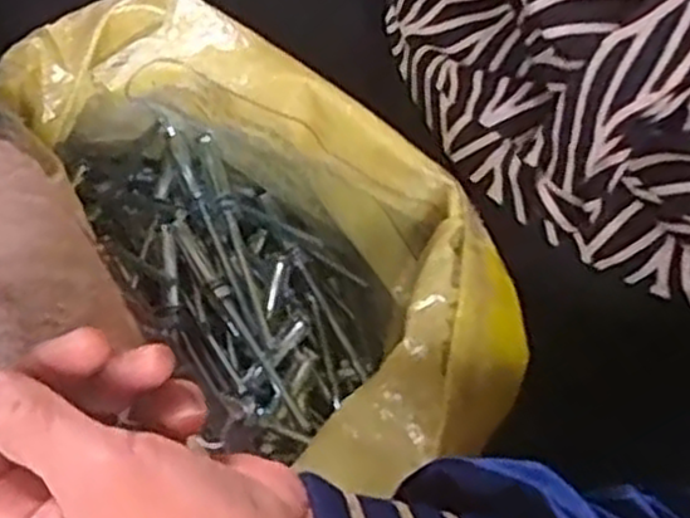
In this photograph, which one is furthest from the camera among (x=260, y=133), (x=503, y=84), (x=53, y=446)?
(x=260, y=133)

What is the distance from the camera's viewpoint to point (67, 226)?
392mm

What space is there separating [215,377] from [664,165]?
0.27m

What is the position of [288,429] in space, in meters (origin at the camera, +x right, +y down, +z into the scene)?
(-0.030, 0.089, 0.475)

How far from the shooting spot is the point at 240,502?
23.3 cm

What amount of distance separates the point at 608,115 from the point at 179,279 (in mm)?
272

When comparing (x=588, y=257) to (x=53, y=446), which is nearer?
(x=53, y=446)

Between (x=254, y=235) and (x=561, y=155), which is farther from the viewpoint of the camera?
(x=254, y=235)

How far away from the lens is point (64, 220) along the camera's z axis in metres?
0.40

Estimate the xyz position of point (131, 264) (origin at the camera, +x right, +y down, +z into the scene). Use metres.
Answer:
(-0.124, 0.003, 0.516)

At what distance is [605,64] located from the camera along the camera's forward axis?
292 mm

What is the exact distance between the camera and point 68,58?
0.46 meters

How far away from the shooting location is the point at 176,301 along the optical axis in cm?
49.4

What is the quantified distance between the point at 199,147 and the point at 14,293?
22.5 cm

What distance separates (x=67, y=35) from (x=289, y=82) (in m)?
0.15

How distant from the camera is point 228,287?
19.40 inches

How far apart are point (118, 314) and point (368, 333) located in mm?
176

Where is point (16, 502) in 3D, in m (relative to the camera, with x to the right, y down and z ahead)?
(-0.090, 0.067, 0.245)

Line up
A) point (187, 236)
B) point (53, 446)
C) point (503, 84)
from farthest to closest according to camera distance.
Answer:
point (187, 236), point (503, 84), point (53, 446)

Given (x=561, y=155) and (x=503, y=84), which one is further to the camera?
(x=503, y=84)

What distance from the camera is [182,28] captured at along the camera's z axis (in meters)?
0.42

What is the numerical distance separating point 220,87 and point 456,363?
16.7cm

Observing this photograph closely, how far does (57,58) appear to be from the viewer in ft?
1.52
